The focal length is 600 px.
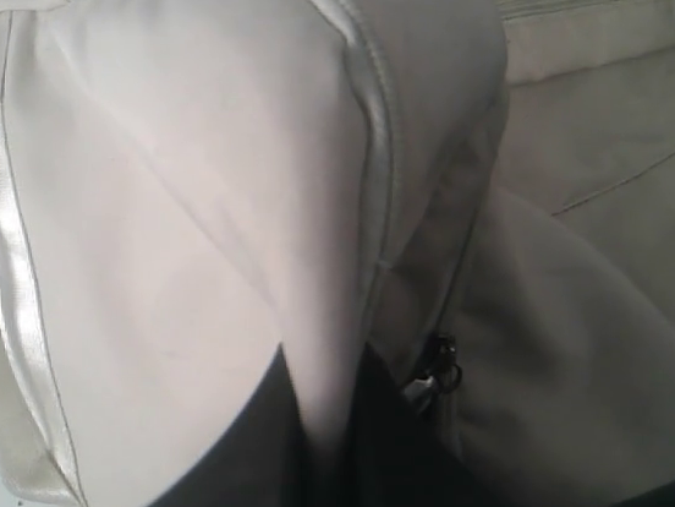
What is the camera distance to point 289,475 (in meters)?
0.074

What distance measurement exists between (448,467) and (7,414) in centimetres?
23.2

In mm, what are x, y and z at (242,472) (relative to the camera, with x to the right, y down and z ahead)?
(-11, 26, 74)

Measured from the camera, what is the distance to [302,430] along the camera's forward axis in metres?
0.085

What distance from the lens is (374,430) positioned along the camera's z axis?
0.277 ft

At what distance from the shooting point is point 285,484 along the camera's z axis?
7.2 cm

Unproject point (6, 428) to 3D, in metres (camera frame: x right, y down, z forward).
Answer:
(-0.136, 0.071, 0.248)

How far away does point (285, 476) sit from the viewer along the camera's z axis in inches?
2.88

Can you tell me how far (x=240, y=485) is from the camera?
0.234 ft

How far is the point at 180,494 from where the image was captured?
0.228 ft

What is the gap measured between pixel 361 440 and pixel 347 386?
14mm

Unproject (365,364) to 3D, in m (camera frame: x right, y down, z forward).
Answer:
(0.005, 0.019, 0.105)

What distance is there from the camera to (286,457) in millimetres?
77

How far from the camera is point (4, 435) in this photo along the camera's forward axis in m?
0.248
